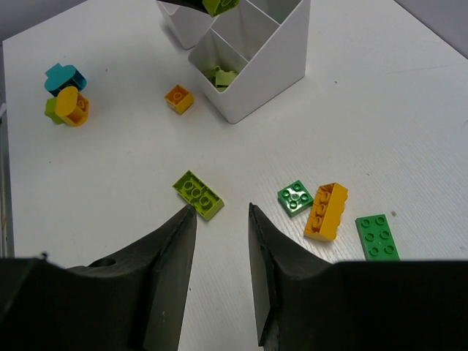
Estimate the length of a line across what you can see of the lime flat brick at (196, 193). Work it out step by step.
Actual size ≈ 6.9 cm
Edge pixels: (180, 177), (217, 213)
Size in pixels = √((217 − 180)² + (213 − 177)²) = 52 px
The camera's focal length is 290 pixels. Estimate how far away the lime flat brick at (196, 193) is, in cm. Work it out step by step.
Depth = focal length × actual size / size in pixels = 290 × 6.9 / 52 = 38.5 cm
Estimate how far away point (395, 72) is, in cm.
40.9
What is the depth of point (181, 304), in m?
0.11
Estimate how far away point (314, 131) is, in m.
0.40
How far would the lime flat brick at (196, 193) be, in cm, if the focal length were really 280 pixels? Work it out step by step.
Depth = focal length × actual size / size in pixels = 280 × 6.9 / 52 = 37.2 cm
